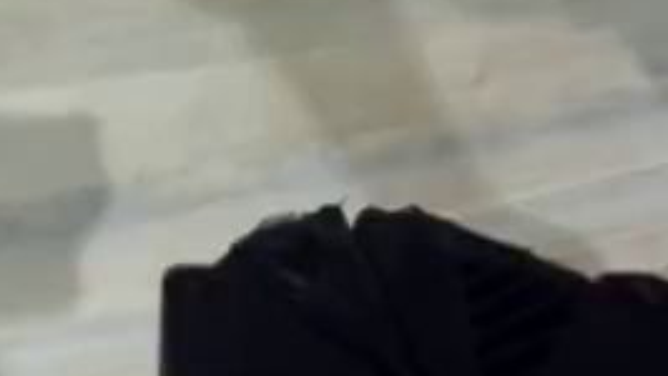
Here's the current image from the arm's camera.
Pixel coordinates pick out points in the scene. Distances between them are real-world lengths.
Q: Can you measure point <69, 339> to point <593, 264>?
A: Best guess: 33.4 centimeters.
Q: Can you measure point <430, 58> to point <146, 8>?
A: Best guess: 16.5 centimeters.
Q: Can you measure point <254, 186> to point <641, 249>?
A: Best guess: 28.7 centimeters.
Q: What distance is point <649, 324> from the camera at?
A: Approximately 16.7 centimeters.
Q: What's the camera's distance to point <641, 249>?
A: Roughly 61.8 centimeters from the viewpoint.
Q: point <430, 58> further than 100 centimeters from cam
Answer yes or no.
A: no
